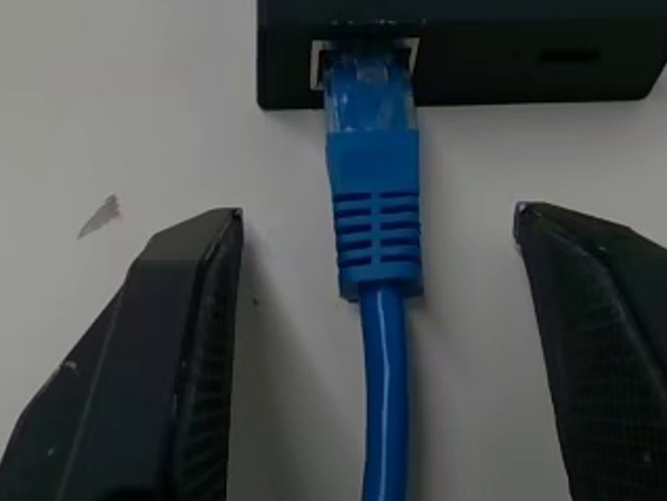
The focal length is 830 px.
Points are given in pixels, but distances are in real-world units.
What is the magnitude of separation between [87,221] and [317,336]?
34 millimetres

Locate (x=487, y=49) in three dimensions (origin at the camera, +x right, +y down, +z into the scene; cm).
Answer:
(2.0, -2.6, 10.7)

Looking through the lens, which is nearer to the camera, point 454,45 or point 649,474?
point 649,474

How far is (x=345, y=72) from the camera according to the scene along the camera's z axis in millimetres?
106

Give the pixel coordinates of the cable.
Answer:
[376, 206]

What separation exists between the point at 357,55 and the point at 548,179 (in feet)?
0.103

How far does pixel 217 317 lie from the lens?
78mm

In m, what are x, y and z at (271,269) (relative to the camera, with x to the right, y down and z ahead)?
(-0.008, 0.002, 0.107)

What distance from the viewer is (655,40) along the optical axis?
10.8 centimetres

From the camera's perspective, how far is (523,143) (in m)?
0.116

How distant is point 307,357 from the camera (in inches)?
4.03

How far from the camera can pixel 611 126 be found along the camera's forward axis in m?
0.118

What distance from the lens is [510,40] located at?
10.6cm

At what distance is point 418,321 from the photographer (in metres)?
0.105

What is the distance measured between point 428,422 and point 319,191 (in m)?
0.033

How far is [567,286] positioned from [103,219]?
5.9cm

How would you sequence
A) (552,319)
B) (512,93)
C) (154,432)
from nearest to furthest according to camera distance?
1. (154,432)
2. (552,319)
3. (512,93)

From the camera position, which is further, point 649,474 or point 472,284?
point 472,284
